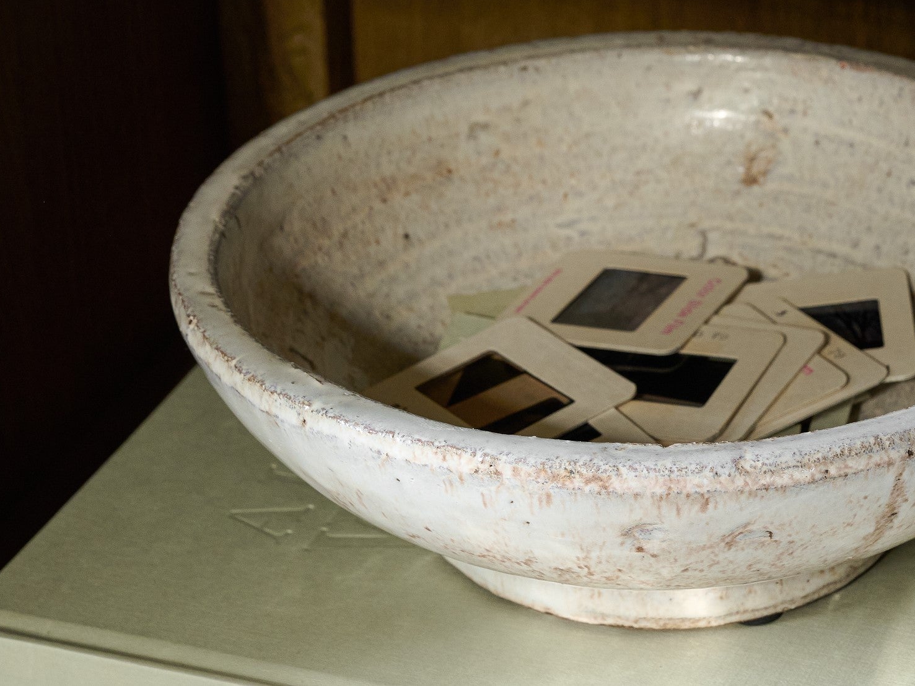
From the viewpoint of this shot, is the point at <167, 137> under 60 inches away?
yes
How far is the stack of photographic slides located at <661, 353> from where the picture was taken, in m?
about 0.524 meters
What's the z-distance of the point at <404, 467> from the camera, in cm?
about 39.0 centimeters
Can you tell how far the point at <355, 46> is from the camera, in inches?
about 26.3 inches
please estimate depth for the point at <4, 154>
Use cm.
about 52.9 centimeters
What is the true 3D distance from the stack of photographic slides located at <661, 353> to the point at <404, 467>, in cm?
about 14.8 centimeters
